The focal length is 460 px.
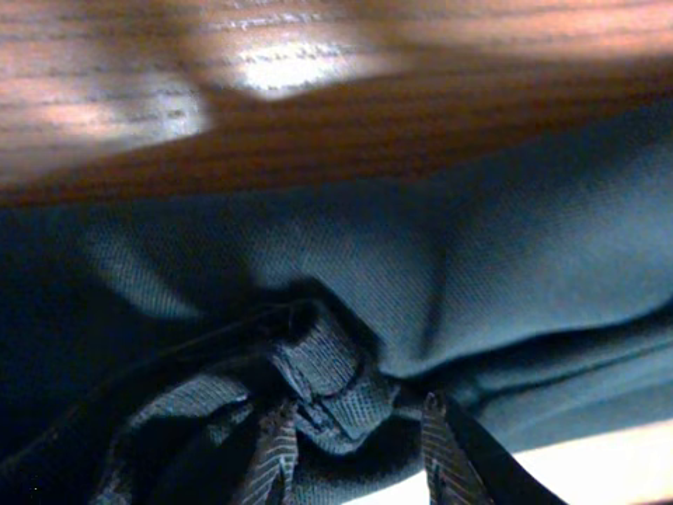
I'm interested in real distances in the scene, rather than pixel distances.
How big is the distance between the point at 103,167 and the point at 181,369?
0.160ft

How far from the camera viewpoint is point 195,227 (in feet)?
0.32

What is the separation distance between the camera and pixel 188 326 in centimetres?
10.9

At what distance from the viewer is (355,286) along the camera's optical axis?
10.6 centimetres

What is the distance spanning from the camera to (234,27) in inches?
3.22

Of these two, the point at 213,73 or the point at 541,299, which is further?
the point at 541,299

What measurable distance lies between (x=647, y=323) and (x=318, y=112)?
11.1 centimetres

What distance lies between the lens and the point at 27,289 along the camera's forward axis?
0.330 feet

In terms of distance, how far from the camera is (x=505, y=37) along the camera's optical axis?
88 mm

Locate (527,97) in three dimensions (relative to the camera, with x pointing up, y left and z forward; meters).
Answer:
(0.033, -0.041, 0.096)

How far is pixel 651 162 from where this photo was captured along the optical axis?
0.319 ft

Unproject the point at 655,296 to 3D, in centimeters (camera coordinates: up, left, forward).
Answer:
(-1.2, -8.9, 12.1)

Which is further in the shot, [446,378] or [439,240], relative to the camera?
[446,378]

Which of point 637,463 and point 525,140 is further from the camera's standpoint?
point 637,463

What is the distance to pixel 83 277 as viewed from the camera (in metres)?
0.10

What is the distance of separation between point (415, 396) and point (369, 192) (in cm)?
6.5

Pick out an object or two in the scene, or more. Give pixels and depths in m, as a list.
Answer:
- dark shirt [540,267]: 0.106 m

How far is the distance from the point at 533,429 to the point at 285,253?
11.9 cm
